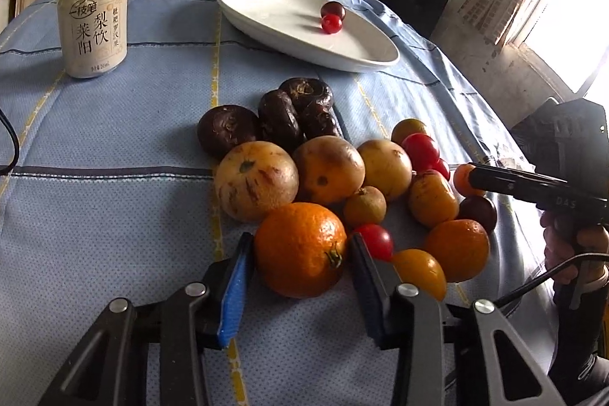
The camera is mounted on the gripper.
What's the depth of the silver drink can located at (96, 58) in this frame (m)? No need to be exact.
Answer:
It's roughly 0.15 meters from the lens.
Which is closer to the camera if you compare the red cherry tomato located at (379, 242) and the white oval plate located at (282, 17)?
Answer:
The red cherry tomato is closer.
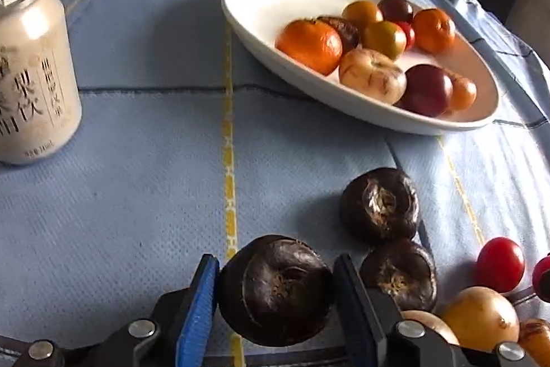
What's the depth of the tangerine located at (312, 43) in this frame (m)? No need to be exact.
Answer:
It's roughly 0.21 meters from the lens.
